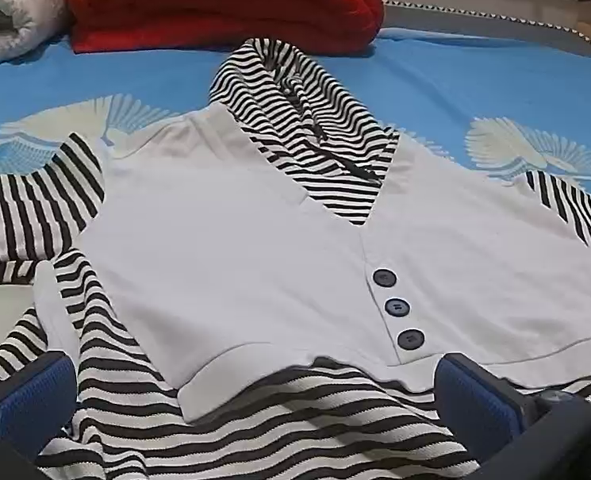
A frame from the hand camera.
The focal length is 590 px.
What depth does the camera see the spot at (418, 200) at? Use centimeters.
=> I'd say 62.3 cm.
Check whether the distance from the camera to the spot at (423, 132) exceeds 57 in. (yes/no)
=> No.
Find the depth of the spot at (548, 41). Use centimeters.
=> About 143.0 cm.
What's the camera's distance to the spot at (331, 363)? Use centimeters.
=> Roughly 37.1 cm from the viewpoint.
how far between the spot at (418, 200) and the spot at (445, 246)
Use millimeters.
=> That's roughly 86 mm.
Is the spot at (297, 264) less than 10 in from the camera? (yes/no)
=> No.
